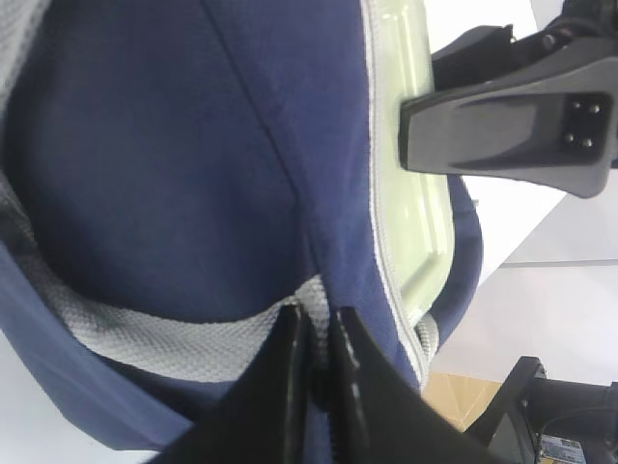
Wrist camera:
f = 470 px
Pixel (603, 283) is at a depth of 83.4 centimetres.
